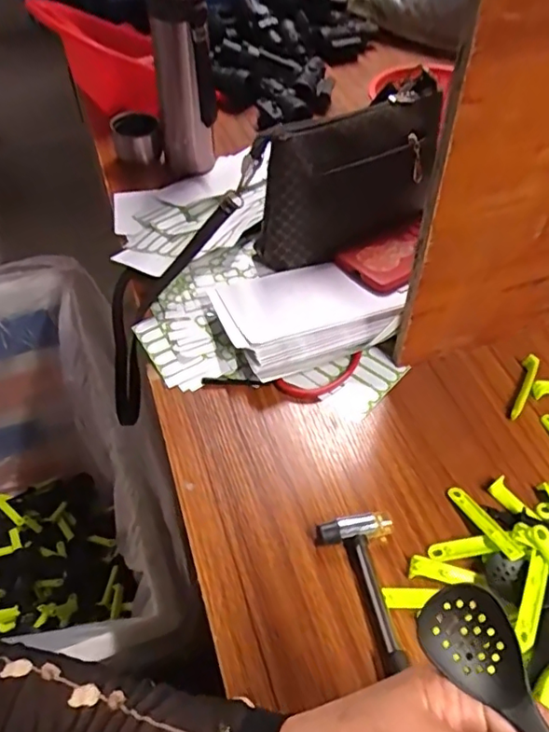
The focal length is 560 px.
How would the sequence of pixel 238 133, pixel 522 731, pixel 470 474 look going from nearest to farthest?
1. pixel 522 731
2. pixel 470 474
3. pixel 238 133

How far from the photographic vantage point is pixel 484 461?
0.488m

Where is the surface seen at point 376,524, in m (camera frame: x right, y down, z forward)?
(0.080, 0.125, 0.432)

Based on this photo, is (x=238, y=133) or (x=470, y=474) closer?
(x=470, y=474)

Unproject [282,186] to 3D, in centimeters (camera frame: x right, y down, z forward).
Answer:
(0.8, -17.4, 56.5)

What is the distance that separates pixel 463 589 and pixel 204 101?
2.175ft

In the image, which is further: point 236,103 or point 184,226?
point 236,103

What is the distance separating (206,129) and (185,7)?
0.135 m

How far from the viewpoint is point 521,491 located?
0.469 meters

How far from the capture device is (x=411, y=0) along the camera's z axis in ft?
3.442

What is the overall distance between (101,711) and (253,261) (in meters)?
0.487

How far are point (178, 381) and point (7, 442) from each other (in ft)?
2.463

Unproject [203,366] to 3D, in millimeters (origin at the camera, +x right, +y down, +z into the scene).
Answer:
(-69, 1, 551)

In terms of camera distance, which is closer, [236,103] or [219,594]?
[219,594]

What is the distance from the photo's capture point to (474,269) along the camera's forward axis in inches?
19.37

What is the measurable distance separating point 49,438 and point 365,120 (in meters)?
0.885

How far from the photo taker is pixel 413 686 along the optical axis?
239 millimetres

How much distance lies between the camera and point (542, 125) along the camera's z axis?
418 mm

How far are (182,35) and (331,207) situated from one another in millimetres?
264

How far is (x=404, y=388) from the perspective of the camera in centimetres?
54.4

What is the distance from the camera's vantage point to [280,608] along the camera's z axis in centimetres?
40.3

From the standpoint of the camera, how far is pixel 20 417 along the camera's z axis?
3.696 ft

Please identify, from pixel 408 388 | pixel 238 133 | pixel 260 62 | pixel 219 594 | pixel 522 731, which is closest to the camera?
pixel 522 731
